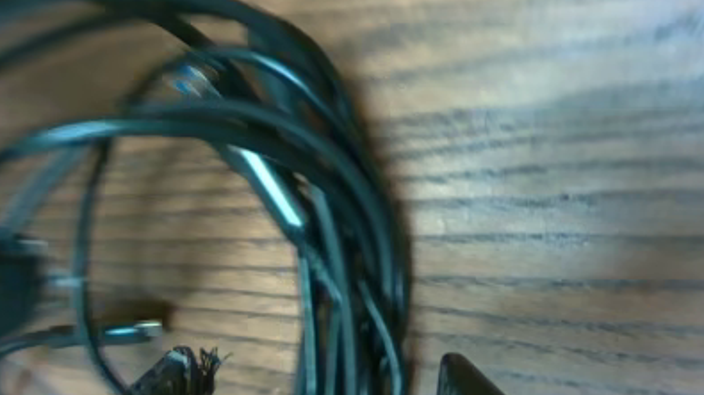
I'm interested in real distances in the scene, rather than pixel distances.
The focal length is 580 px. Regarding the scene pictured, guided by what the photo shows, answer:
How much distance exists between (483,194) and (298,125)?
48mm

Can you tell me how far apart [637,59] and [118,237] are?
0.537 ft

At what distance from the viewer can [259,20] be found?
15.0cm

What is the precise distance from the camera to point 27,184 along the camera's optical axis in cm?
21.4

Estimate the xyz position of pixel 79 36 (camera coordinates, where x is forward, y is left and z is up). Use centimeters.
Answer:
(20.1, 9.8, 5.8)

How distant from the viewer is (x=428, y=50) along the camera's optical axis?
148 millimetres

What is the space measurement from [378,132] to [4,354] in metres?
0.18

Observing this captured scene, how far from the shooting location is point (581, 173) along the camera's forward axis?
0.439ft

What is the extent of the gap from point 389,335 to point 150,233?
0.295 ft

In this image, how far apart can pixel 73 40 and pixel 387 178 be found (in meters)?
0.13

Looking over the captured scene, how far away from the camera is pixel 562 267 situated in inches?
5.37

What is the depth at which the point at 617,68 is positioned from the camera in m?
0.13

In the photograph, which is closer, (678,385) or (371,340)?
(678,385)

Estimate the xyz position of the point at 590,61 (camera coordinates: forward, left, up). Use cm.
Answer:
(13.2, -5.4, 3.1)

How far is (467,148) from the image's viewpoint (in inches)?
5.69

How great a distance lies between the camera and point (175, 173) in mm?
184

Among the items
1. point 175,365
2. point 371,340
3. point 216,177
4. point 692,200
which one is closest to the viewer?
point 175,365

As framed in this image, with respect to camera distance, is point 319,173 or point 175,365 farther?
point 319,173

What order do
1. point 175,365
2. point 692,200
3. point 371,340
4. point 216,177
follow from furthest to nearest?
point 216,177 > point 371,340 > point 692,200 > point 175,365

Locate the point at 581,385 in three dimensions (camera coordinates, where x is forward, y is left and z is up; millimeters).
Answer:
(135, -52, -43)

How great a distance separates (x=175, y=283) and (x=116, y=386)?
42 mm

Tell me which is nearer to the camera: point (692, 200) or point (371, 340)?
point (692, 200)

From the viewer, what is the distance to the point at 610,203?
0.432 ft
